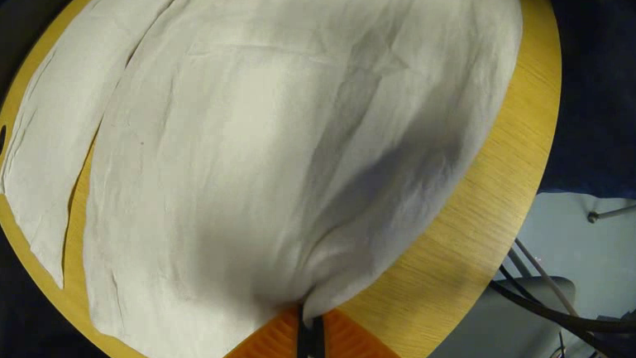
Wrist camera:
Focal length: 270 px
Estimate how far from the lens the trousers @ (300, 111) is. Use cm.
approx. 12 cm
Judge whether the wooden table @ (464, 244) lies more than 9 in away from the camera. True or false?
false
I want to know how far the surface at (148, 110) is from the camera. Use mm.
approx. 131 mm
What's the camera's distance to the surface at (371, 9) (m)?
approx. 0.12 m
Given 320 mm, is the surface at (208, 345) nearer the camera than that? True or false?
true
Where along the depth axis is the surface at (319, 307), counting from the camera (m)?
approx. 0.12 m
